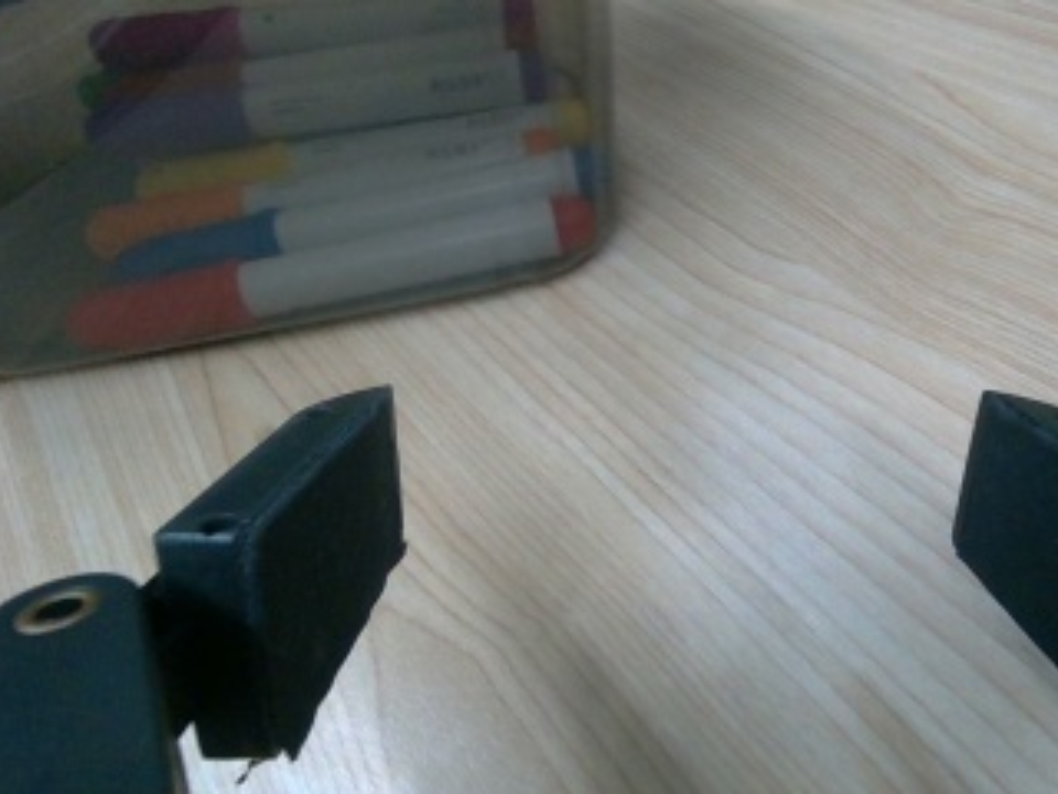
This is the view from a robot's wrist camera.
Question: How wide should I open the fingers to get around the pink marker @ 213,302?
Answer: approximately 14 millimeters

